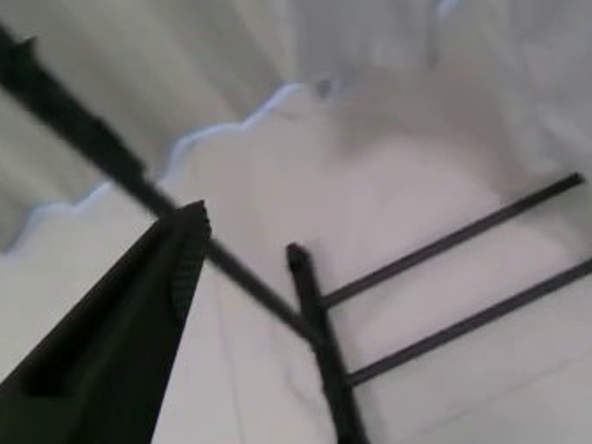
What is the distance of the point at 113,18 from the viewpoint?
107.5cm

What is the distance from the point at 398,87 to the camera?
110.7 centimetres

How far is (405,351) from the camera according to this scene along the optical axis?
810 millimetres

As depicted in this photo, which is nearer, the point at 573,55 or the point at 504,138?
the point at 573,55

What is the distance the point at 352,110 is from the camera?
3.712 feet

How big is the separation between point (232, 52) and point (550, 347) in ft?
2.65

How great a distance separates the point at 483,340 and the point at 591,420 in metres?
0.17

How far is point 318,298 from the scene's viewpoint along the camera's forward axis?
2.982 feet

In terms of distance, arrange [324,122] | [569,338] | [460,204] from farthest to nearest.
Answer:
1. [324,122]
2. [460,204]
3. [569,338]

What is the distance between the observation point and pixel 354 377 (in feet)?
2.69

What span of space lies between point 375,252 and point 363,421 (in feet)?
0.89

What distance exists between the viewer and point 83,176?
127.7cm

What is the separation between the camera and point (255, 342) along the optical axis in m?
0.94

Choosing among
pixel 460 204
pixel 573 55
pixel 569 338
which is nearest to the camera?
pixel 573 55

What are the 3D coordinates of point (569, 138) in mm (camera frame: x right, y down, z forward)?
(282, -86, 558)

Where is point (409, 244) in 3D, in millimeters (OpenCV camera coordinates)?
(183, 38, 910)

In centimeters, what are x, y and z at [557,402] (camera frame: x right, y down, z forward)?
(33.4, 23.2, 68.7)

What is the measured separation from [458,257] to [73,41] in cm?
76.3

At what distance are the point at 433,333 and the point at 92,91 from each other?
75.8 centimetres

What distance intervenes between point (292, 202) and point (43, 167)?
53.2 centimetres

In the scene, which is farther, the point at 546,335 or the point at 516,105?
the point at 546,335

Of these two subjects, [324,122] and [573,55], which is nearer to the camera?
[573,55]

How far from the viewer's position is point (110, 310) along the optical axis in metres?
0.14
